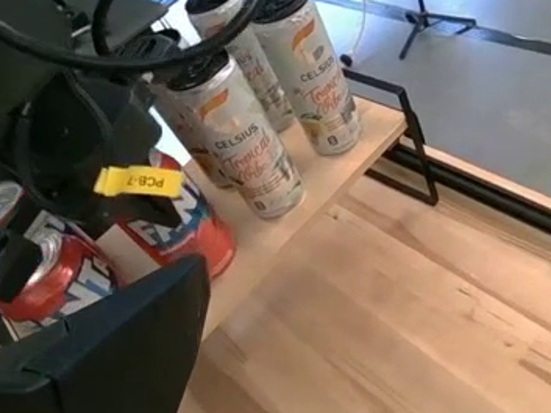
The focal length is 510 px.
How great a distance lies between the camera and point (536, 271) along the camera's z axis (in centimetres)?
48.8

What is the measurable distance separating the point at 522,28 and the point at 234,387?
2135 millimetres

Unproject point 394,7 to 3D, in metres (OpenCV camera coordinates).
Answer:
(0.636, -1.072, 2.614)

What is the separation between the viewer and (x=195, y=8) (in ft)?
1.555

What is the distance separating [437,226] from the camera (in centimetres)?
57.6

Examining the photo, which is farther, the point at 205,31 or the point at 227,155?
the point at 205,31

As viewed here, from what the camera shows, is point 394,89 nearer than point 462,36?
Yes

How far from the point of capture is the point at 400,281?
1.810 ft

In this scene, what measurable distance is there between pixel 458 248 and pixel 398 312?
3.92 inches

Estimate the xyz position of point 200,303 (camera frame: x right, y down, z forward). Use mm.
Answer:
(-14, 19, 105)

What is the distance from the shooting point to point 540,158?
5.272ft

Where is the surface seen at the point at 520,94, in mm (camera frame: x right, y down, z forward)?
(954, -439, 1837)

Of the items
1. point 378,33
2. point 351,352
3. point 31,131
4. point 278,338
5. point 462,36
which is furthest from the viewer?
point 378,33

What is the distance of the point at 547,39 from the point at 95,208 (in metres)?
2.189

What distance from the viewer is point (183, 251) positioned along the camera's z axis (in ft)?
1.359

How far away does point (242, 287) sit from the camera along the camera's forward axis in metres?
0.448

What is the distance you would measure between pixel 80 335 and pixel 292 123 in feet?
1.644

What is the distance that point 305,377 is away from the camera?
0.529 meters

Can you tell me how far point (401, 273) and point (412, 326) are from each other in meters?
0.067

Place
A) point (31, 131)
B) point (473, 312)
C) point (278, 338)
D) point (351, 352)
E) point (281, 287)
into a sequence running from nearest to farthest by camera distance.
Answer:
point (31, 131) → point (473, 312) → point (351, 352) → point (278, 338) → point (281, 287)

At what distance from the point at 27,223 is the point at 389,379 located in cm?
34.4

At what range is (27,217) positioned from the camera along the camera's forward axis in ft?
1.051

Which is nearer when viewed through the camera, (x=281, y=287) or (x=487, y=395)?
(x=487, y=395)
